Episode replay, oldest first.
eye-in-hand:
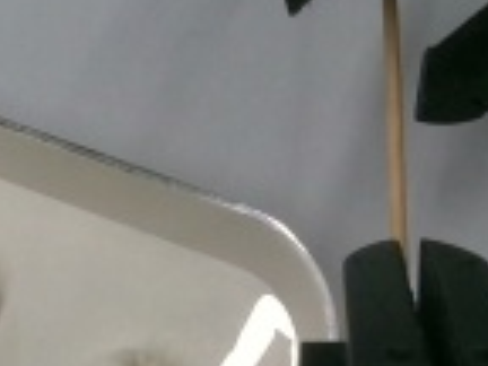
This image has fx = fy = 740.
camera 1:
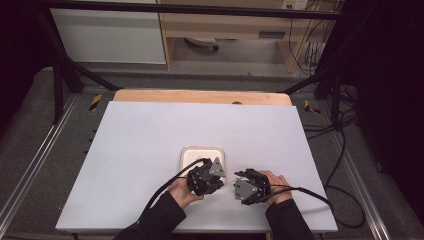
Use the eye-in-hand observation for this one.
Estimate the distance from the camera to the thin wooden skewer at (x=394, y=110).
16.8cm.

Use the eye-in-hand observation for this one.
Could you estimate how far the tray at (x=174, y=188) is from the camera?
15.6cm.

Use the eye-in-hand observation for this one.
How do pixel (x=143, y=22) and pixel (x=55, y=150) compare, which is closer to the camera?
Pixel (x=55, y=150).

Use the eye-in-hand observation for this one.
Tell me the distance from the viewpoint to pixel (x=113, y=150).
18.5cm.

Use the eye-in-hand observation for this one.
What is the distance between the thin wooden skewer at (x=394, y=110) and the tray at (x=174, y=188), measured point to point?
5.3cm.

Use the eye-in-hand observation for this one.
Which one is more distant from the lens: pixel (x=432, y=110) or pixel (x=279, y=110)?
Pixel (x=279, y=110).

